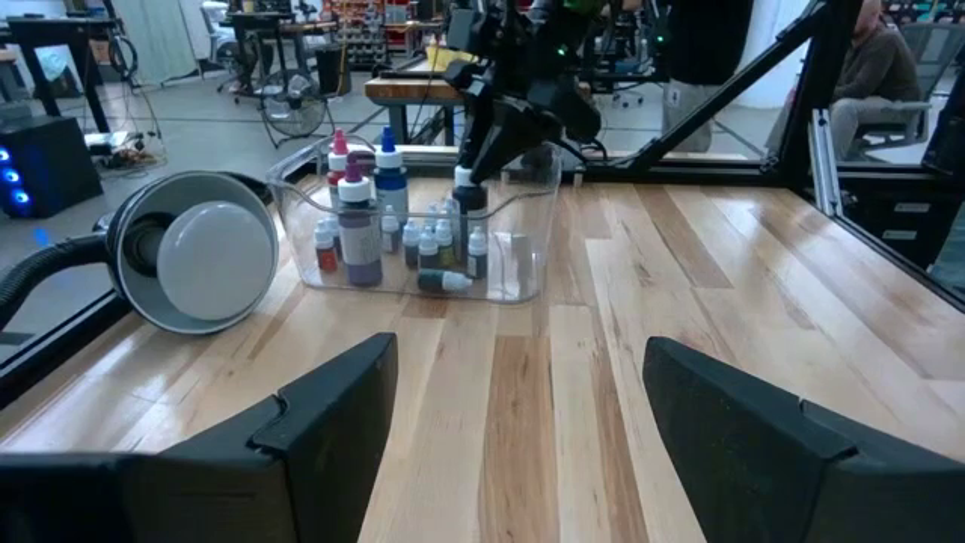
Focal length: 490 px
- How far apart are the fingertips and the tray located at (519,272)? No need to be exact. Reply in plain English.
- Approximately 32 centimetres.
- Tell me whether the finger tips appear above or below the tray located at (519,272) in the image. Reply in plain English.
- In the image, the finger tips are below the tray located at (519,272).
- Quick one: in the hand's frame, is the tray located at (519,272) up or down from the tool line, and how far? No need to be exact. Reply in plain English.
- It's 9 centimetres down in the gripper's frame.
